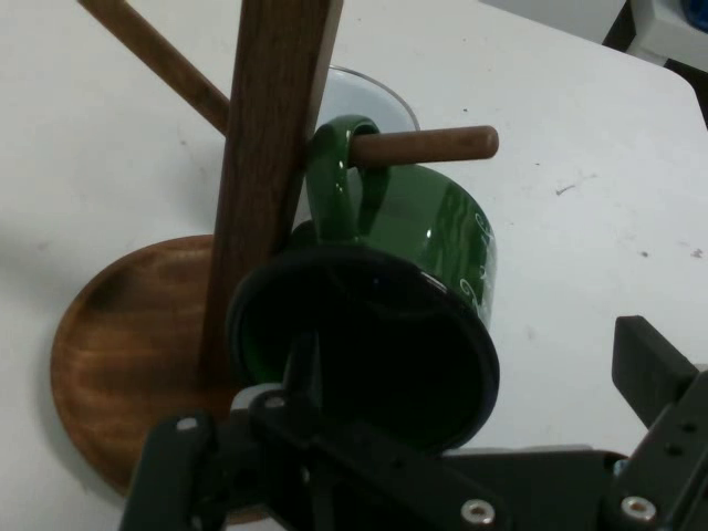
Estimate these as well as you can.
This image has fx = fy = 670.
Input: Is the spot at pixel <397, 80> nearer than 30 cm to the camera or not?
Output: no
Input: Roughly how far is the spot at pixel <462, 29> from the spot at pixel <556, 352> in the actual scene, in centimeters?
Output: Approximately 33.1 cm.
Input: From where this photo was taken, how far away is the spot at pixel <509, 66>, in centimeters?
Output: Roughly 55.7 cm.
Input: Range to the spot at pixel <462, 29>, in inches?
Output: 22.9 in.
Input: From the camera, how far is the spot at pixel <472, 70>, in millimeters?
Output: It's roughly 539 mm from the lens.
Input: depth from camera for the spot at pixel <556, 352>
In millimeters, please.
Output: 368 mm or so.
